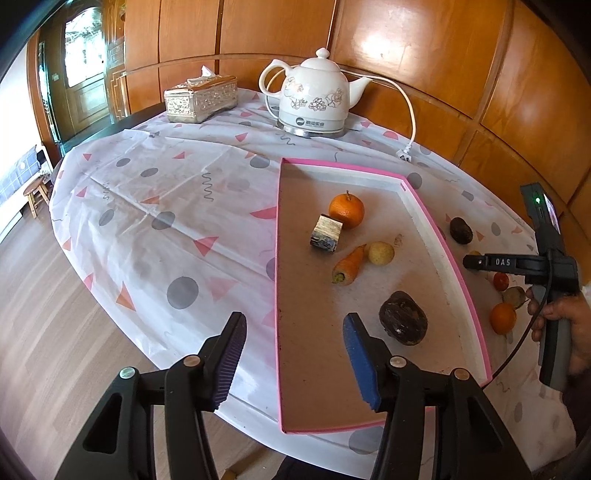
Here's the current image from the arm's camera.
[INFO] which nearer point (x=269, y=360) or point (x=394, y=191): point (x=269, y=360)
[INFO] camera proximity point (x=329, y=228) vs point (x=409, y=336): point (x=409, y=336)
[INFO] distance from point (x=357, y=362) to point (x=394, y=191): 30 centimeters
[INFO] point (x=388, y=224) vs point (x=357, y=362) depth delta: 18 centimeters
